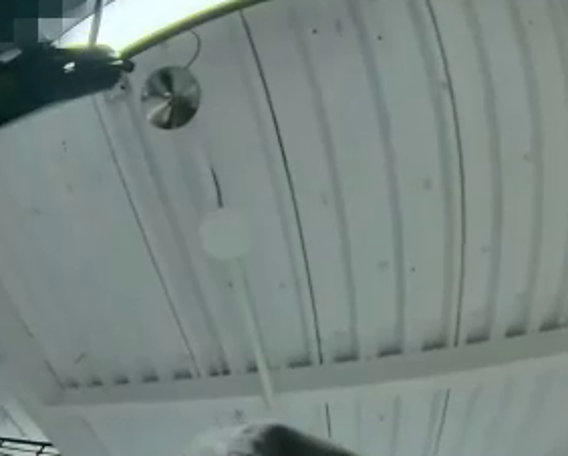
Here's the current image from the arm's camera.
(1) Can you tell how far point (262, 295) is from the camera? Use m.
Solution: Around 1.448 metres.
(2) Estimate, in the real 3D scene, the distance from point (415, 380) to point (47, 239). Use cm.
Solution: That's roughly 205.6 centimetres.
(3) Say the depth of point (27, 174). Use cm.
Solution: Roughly 132.0 centimetres from the viewpoint.
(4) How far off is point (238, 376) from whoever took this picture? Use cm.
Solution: The camera is 150.8 centimetres from point (238, 376).
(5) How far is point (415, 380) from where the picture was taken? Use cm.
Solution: Around 130.0 centimetres.
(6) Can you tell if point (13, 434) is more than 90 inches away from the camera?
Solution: Yep.
